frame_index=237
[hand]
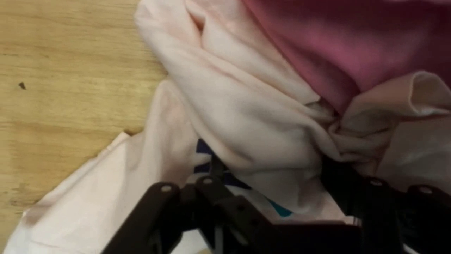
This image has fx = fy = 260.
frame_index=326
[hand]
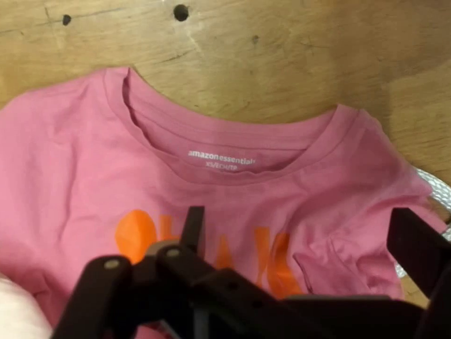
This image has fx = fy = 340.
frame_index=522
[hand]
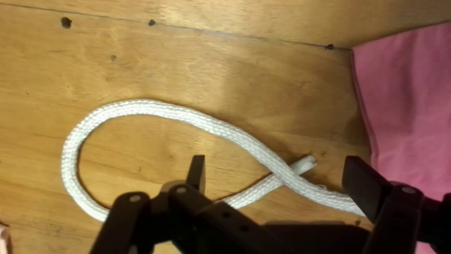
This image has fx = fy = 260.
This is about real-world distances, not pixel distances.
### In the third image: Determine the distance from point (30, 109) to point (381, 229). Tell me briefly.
That's roughly 30.7 cm.

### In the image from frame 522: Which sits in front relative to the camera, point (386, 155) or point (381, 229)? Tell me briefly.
Point (381, 229), by the look of it.

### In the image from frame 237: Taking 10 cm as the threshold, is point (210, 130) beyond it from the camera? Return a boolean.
True

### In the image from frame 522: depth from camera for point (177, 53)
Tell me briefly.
Maybe 21.7 cm.

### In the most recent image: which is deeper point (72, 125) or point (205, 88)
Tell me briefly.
Point (72, 125) is the more distant one.

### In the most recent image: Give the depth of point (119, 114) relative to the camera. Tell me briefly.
Maybe 23.8 cm.

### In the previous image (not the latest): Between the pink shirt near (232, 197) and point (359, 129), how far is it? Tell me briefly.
About 9.9 cm, straight-line.

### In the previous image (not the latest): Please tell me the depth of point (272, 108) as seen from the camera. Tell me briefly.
Its depth is about 23.2 cm.

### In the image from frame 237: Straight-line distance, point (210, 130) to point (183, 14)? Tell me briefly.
It comes to 6.2 cm.

